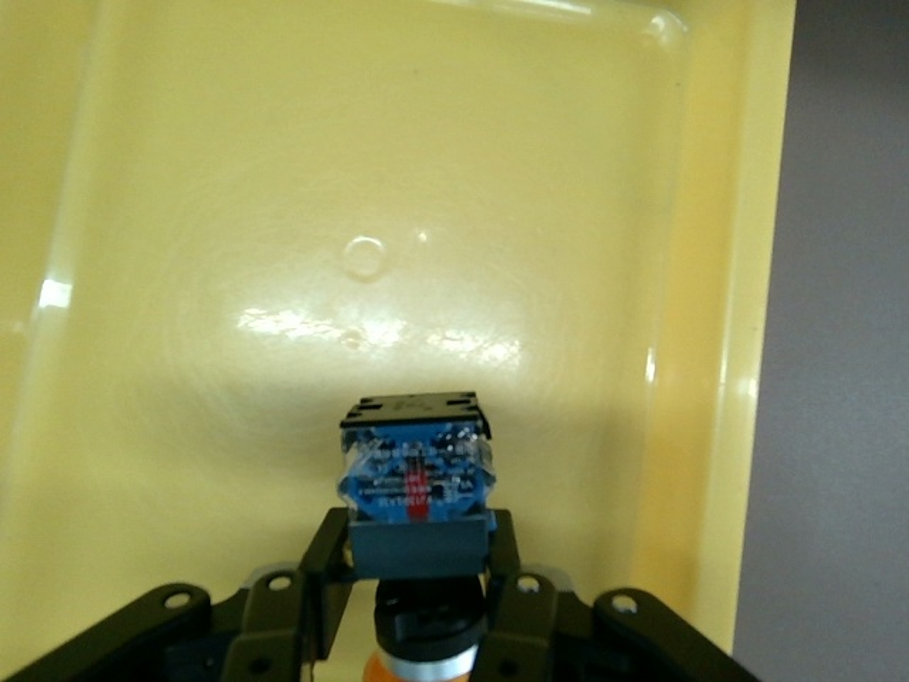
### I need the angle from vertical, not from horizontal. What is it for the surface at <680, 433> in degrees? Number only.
30

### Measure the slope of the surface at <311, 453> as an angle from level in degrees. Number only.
1

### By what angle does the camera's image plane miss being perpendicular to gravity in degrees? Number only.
6

